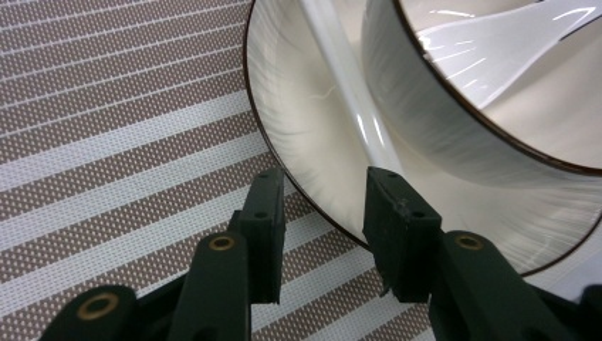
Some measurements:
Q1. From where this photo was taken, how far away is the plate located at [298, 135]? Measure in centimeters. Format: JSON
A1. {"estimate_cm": 13.7}

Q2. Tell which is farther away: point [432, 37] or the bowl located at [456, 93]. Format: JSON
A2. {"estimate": "point [432, 37]"}

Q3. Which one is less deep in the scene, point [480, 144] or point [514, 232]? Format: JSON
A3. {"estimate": "point [480, 144]"}

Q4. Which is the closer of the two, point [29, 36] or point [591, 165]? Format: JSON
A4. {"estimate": "point [591, 165]"}

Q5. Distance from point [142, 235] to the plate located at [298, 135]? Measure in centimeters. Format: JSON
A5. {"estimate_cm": 7.6}

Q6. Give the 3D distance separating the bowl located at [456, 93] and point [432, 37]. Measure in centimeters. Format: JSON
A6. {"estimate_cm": 6.9}

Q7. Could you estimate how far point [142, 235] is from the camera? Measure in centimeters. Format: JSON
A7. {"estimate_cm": 12.4}

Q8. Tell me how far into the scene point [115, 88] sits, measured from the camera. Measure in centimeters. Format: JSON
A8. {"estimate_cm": 13.9}

